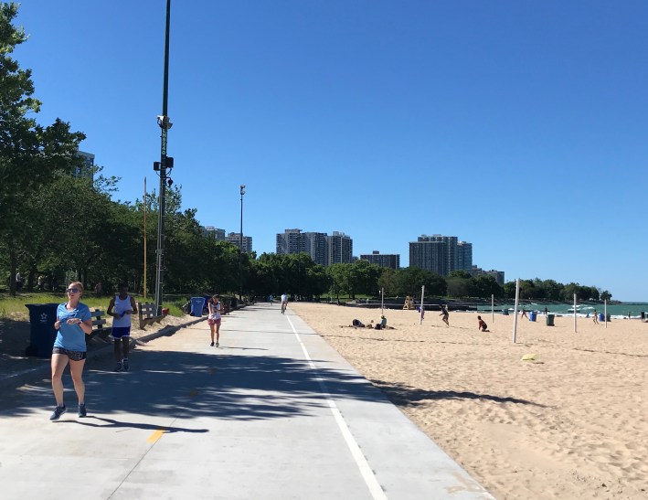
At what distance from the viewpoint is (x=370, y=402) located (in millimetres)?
9398

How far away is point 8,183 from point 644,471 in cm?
1275

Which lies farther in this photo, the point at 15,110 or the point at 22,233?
the point at 22,233

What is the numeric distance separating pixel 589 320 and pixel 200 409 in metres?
65.9

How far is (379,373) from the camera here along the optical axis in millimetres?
13234

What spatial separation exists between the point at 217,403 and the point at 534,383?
7.10 metres

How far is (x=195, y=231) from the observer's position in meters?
56.8

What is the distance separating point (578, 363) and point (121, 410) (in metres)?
13.2

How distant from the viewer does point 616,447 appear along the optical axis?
23.7 ft

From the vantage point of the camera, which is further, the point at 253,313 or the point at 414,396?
the point at 253,313

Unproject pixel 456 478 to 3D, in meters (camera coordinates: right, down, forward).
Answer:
(1.27, 2.20, 5.52)

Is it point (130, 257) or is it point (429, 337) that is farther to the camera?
point (130, 257)

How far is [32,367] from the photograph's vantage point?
10.9 m

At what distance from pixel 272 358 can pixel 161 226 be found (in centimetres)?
1081

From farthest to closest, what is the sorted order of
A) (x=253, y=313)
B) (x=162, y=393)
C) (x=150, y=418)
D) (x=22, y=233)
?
(x=253, y=313) → (x=22, y=233) → (x=162, y=393) → (x=150, y=418)

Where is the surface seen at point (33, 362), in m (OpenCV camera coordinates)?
(-5.85, 2.26, 11.54)

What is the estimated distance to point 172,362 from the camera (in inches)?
538

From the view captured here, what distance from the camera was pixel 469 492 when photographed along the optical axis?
5.11 m

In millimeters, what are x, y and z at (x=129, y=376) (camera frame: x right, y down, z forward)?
(-3822, 2476, 11258)

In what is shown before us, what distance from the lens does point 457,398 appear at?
10.2m

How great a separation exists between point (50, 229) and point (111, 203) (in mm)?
15976

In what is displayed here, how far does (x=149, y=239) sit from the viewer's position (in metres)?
45.6

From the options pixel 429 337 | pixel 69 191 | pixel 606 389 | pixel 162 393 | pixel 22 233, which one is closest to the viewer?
pixel 162 393
